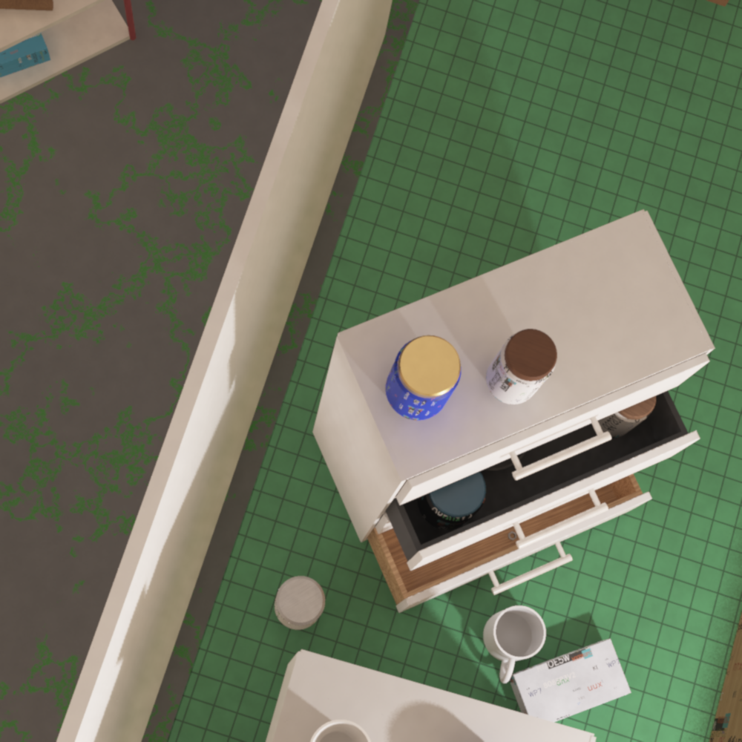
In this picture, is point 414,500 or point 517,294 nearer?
point 517,294

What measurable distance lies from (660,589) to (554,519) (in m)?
0.20

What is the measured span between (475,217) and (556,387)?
75.5 cm

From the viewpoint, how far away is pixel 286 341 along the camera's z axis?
320.1cm

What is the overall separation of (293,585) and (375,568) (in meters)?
0.18

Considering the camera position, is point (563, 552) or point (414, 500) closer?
point (414, 500)

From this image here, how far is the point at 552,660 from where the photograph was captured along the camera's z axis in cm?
235.0

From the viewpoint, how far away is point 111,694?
6.573ft

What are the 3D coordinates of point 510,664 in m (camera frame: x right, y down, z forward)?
(0.212, 0.447, 2.301)

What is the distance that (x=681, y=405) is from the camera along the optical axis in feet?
8.24

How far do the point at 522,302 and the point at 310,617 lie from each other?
66.4 centimetres

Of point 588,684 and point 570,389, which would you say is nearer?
point 570,389

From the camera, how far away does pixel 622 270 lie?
1899 mm

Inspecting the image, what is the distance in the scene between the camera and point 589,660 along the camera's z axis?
2.35m

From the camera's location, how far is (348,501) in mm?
2361

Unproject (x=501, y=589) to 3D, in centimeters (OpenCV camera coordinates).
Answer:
(20.2, 33.7, 233.1)

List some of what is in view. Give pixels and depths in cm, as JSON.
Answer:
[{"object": "box", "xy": [570, 683], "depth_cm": 233.9}, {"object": "can", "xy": [299, 602], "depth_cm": 227.4}]

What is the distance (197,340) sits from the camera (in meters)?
3.19
